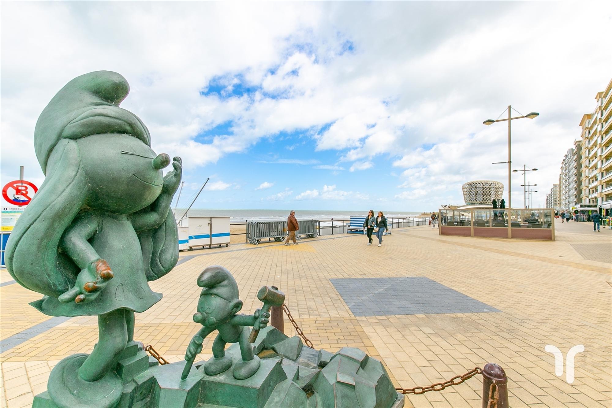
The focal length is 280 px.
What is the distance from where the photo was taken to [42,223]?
1521 mm

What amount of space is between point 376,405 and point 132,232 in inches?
80.6

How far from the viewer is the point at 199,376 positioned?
6.29 ft

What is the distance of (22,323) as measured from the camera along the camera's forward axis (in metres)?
4.69

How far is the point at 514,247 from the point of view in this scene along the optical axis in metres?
13.5

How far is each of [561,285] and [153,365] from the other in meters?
8.59

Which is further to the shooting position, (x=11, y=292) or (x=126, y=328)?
(x=11, y=292)

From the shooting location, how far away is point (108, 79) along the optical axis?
1918 millimetres

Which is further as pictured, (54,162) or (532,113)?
(532,113)

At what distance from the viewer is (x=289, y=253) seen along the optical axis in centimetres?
1193

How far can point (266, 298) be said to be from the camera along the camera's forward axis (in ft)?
6.02

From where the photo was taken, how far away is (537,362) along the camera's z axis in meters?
3.36

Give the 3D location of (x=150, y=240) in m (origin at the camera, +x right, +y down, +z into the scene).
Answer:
(-1.20, 0.28, 2.19)

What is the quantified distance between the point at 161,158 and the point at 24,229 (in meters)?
0.78

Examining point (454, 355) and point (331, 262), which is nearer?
point (454, 355)

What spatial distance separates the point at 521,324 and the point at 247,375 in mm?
4684

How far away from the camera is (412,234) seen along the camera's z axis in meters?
21.5

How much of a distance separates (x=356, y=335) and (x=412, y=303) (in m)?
1.94

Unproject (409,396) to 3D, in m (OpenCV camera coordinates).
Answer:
(1.05, 1.94, 2.86)

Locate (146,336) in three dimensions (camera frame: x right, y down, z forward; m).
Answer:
(-2.28, 1.89, 4.05)

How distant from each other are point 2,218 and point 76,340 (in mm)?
7882

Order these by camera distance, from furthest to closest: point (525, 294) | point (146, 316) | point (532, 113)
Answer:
point (532, 113)
point (525, 294)
point (146, 316)

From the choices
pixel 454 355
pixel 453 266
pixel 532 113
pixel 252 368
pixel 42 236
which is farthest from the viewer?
pixel 532 113
